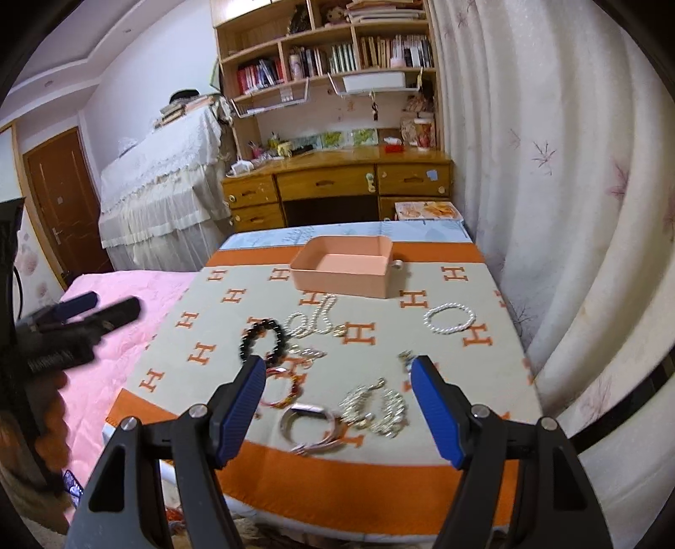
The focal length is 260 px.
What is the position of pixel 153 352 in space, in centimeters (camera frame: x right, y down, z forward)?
(-35.8, 12.0, 39.4)

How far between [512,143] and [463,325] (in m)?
0.485

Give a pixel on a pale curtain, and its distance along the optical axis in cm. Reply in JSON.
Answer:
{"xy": [549, 211], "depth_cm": 32.5}

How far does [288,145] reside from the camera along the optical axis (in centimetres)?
141.2

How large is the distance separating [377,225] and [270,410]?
1.678 ft

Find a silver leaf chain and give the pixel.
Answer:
(376, 408)

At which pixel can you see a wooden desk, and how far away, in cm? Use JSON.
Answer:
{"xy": [338, 182], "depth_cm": 113.1}

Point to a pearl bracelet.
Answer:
[449,319]

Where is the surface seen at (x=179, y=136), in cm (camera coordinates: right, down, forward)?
(-99.7, -96.1, 116.8)

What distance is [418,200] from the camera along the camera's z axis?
110.3cm

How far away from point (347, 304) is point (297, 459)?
25.8 cm

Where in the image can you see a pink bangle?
(310, 427)

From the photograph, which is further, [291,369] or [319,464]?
[291,369]

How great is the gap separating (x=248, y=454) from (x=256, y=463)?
0.054 ft

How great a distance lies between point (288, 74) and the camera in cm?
102.5

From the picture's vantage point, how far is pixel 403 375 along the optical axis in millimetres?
311

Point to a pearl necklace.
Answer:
(314,321)

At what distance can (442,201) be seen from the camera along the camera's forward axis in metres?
0.973

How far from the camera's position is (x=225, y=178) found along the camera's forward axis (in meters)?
1.237

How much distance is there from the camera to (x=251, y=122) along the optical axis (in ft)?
4.491

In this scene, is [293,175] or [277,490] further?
[293,175]

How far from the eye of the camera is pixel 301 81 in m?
1.019

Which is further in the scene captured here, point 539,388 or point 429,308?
point 429,308
